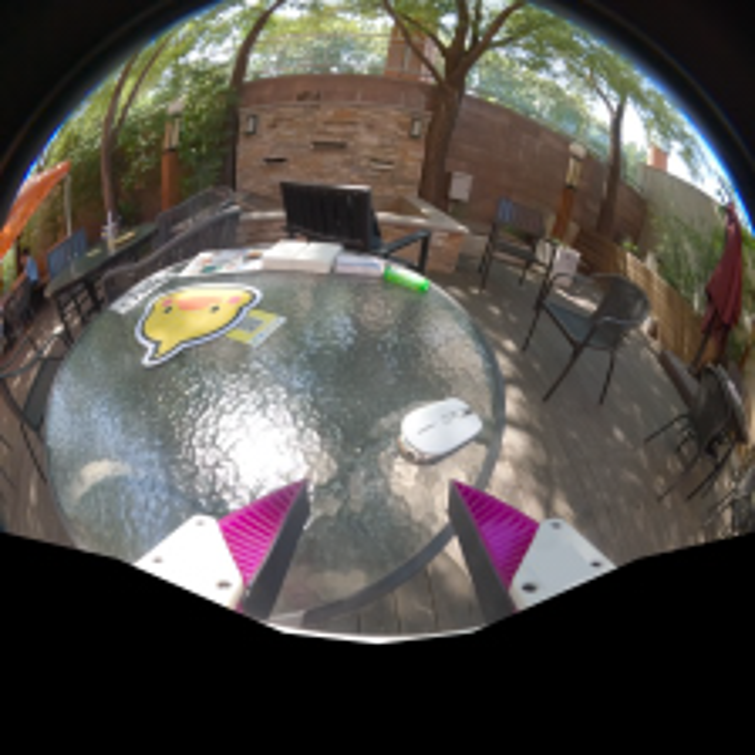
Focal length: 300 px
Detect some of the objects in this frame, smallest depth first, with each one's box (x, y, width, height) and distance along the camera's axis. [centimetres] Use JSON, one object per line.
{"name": "white computer mouse", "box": [401, 398, 81, 64], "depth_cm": 29.1}
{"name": "yellow cartoon sticker", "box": [135, 283, 128, 84], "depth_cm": 40.0}
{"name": "green highlighter", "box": [384, 266, 44, 27], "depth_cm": 56.7}
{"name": "open book", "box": [263, 239, 81, 34], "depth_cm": 57.2}
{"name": "black metal chair", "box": [101, 209, 138, 94], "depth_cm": 81.5}
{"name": "black metal chair", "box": [280, 182, 151, 91], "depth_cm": 103.2}
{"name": "black metal chair", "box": [522, 273, 129, 131], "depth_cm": 120.4}
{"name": "black metal chair", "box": [155, 185, 81, 64], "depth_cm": 159.5}
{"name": "black metal chair", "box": [479, 199, 74, 91], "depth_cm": 234.6}
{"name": "wall lantern", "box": [408, 115, 17, 23], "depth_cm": 290.5}

